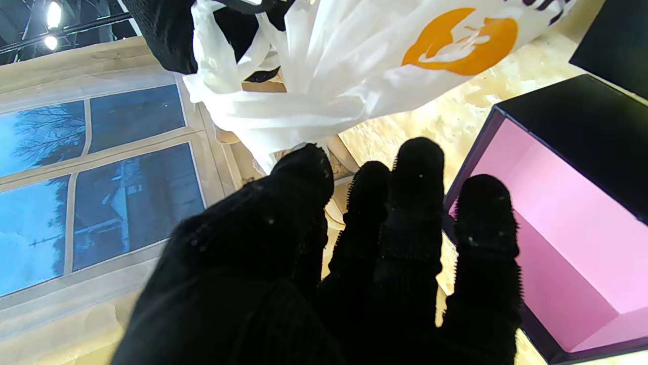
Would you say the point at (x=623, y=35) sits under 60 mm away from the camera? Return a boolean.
false
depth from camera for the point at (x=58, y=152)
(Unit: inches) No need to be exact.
about 24 in
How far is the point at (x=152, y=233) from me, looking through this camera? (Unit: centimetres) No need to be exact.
about 49 cm
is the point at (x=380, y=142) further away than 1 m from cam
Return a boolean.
false
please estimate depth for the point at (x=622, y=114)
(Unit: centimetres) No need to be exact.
about 14 cm
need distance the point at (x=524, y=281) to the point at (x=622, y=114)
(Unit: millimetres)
about 134 mm
